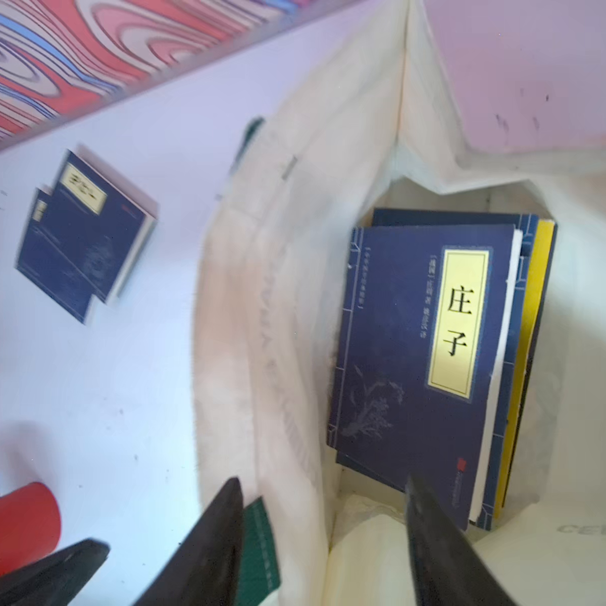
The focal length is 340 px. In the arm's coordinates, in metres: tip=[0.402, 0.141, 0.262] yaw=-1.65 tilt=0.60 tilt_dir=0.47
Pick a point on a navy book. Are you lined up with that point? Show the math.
Navy book: at (431, 279)
Where the gripper would land, going straight down: (409, 381)
Offset right in the picture ≈ 0.017 m
Offset up in the picture ≈ 0.075 m
Picture right, in the arm's axes = (cos(yaw), sin(yaw)) = (cos(-1.65), sin(-1.65)) = (-0.079, -0.997)
Picture up, in the arm's axes = (-sin(yaw), cos(yaw)) = (0.997, -0.079)
Move = offset right · picture right + offset up · picture up = 0.017 · (-0.079, -0.997) + 0.075 · (0.997, -0.079) = (0.073, -0.023) m
Target = tip + move = (0.402, 0.141) + (0.073, -0.023) = (0.475, 0.118) m
Distance to move = √(0.073² + (-0.023)²) = 0.077 m
Lined up (within 0.02 m)? 0.077 ≥ 0.02, so no
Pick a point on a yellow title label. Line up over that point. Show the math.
Yellow title label: at (465, 261)
Where the gripper would land, going straight down: (409, 381)
Offset right in the picture ≈ 0.041 m
Offset up in the picture ≈ 0.085 m
Picture right, in the arm's axes = (cos(yaw), sin(yaw)) = (cos(-1.65), sin(-1.65)) = (-0.079, -0.997)
Picture up, in the arm's axes = (-sin(yaw), cos(yaw)) = (0.997, -0.079)
Move = offset right · picture right + offset up · picture up = 0.041 · (-0.079, -0.997) + 0.085 · (0.997, -0.079) = (0.082, -0.048) m
Target = tip + move = (0.402, 0.141) + (0.082, -0.048) = (0.484, 0.093) m
Distance to move = √(0.082² + (-0.048)²) = 0.095 m
Already lined up (within 0.02 m)? 0.095 ≥ 0.02, so no
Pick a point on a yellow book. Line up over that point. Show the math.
Yellow book: at (539, 266)
Where the gripper would land, going straight down: (409, 381)
Offset right in the picture ≈ 0.089 m
Offset up in the picture ≈ 0.081 m
Picture right, in the arm's axes = (cos(yaw), sin(yaw)) = (cos(-1.65), sin(-1.65)) = (-0.079, -0.997)
Picture up, in the arm's axes = (-sin(yaw), cos(yaw)) = (0.997, -0.079)
Move = offset right · picture right + offset up · picture up = 0.089 · (-0.079, -0.997) + 0.081 · (0.997, -0.079) = (0.074, -0.095) m
Target = tip + move = (0.402, 0.141) + (0.074, -0.095) = (0.476, 0.046) m
Distance to move = √(0.074² + (-0.095)²) = 0.120 m
Already lined up (within 0.02 m)? 0.120 ≥ 0.02, so no
